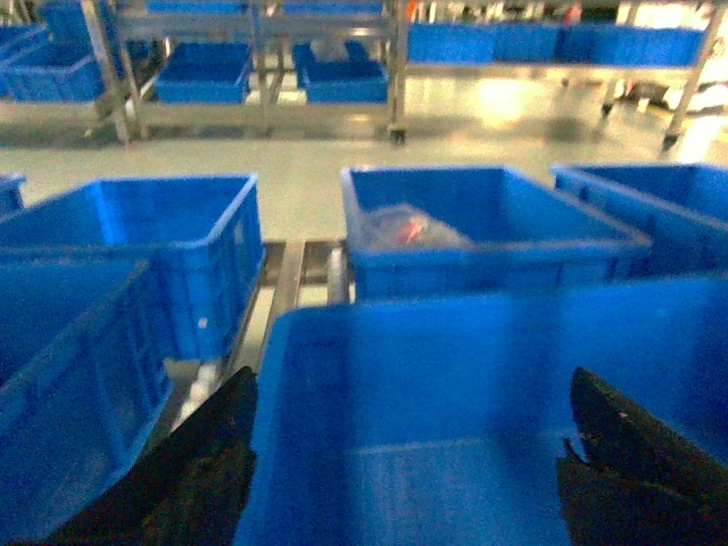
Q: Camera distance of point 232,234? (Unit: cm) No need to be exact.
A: Approximately 65 centimetres.
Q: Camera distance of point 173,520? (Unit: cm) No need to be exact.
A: Approximately 7 centimetres.
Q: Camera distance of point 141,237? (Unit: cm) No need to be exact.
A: Approximately 92 centimetres.
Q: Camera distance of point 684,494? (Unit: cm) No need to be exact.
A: Approximately 7 centimetres.
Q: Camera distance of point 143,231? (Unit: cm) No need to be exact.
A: Approximately 92 centimetres.
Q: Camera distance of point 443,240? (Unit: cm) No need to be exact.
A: Approximately 66 centimetres.
